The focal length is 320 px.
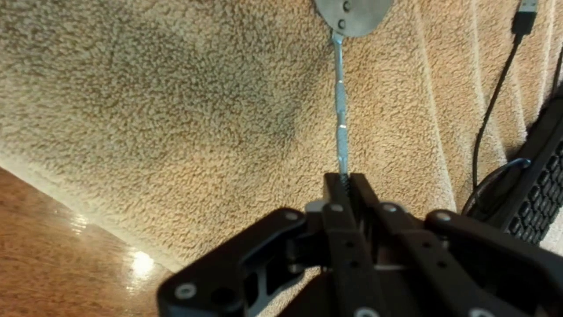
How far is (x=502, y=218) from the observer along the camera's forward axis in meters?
0.308

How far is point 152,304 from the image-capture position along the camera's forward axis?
7.8 cm

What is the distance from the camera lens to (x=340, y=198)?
137 millimetres

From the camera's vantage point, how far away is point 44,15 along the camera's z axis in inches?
5.24

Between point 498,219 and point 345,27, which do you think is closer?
point 345,27

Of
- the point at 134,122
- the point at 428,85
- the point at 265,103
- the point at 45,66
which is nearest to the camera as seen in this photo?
the point at 45,66

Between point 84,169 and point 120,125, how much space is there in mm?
27

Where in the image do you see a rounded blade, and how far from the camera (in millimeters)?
(357, 15), 190 millimeters

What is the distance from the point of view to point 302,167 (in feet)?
0.684

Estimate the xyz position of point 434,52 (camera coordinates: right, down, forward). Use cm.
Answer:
(11.0, -7.9, 23.7)

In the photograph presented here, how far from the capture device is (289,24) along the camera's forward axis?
0.178 m

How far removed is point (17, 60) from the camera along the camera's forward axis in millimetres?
133

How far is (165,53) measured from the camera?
0.158 meters

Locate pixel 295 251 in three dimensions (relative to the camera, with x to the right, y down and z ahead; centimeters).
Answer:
(0.4, 3.4, 12.0)

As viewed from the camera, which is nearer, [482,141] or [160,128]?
[160,128]

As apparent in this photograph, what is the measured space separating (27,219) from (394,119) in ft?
0.740

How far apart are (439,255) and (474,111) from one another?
234 millimetres

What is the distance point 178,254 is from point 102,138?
0.263ft

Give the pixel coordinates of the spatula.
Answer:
(341,100)
